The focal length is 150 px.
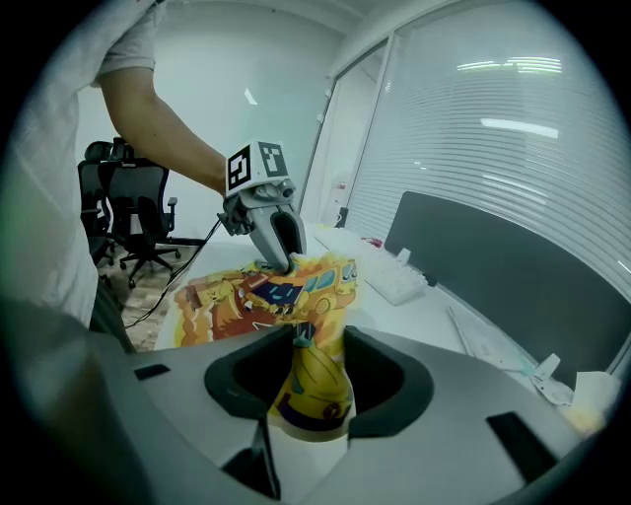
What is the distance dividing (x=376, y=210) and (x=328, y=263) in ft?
1.969

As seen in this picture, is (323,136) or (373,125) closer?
(373,125)

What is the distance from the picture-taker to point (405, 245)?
1.586 feet

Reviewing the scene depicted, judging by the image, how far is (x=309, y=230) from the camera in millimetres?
599

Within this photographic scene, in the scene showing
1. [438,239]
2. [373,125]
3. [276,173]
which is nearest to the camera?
[276,173]

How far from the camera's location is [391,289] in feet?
0.851

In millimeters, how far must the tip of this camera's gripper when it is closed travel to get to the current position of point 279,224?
190

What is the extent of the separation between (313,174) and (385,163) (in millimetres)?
1179

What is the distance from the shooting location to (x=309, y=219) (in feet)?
6.434

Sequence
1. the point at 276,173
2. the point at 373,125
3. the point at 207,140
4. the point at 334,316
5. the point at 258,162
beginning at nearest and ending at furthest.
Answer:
1. the point at 334,316
2. the point at 258,162
3. the point at 276,173
4. the point at 373,125
5. the point at 207,140

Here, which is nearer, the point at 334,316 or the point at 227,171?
the point at 334,316

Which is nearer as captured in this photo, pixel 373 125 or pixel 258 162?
pixel 258 162

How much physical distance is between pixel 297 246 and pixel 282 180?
112mm

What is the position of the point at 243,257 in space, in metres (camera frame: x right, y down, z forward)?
(-0.144, 0.011, 0.270)

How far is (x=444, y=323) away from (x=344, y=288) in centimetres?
26.5

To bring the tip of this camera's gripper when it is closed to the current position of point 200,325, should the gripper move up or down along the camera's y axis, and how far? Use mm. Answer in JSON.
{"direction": "down", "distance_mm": 20}

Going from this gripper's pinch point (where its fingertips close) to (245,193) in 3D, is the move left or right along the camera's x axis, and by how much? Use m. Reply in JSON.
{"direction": "left", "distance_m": 0.091}

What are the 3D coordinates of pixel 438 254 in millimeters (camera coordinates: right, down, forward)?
(365, 8, 377)

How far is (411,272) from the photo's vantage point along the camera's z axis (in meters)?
0.318

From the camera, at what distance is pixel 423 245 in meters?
0.422

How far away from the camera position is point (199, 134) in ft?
3.450

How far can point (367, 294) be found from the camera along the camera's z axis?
0.265m

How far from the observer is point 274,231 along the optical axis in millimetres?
212

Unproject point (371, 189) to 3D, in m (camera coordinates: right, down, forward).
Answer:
(0.271, -0.314, 0.692)

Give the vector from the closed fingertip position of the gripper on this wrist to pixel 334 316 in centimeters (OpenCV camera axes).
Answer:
(2.1, -0.1, 0.9)

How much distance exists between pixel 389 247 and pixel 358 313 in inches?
16.39

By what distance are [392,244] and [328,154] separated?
5.458 ft
